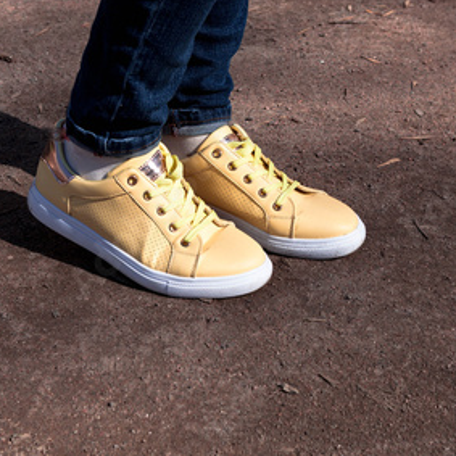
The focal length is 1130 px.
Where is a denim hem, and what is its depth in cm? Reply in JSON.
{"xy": [113, 144], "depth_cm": 108.6}
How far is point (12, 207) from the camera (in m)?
1.261
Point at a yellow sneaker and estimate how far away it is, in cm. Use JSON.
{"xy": [150, 226], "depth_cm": 112.0}
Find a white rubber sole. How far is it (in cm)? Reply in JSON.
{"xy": [137, 268], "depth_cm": 112.5}
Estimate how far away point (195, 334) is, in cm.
108.4
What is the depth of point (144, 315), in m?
1.104
